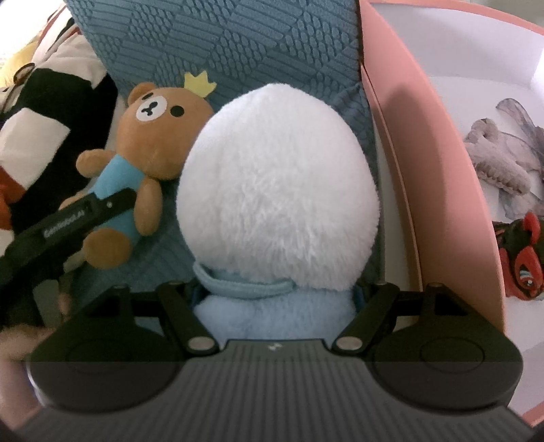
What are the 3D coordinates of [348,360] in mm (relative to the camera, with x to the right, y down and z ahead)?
(17, 34, 49)

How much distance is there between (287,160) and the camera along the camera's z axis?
8.8cm

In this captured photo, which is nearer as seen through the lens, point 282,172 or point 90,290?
point 282,172

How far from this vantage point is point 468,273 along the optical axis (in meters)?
0.082

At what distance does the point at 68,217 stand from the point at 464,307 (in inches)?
9.10

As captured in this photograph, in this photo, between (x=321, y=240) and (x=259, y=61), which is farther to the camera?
(x=259, y=61)

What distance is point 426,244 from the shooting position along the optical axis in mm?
135

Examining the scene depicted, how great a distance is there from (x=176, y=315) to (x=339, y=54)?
280 millimetres

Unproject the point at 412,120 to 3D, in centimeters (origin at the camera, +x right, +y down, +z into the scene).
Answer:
(8.7, -6.0, 13.3)

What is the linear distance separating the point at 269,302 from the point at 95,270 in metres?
0.289

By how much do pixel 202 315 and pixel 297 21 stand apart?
0.889ft

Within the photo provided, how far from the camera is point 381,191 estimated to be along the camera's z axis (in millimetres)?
214

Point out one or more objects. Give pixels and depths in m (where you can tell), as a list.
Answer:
- bear [156, 136]: 0.202 m
- fluffy white plush [275, 184]: 0.087 m
- red-and-black toy [520, 258]
- grey plush [503, 163]
- pink box wall [425, 153]: 0.123 m

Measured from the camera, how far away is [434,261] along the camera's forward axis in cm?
12.1

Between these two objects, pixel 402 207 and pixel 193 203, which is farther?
pixel 402 207

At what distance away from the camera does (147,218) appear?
0.659 feet

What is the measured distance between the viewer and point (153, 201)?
0.204m

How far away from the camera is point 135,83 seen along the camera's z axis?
29.5 cm
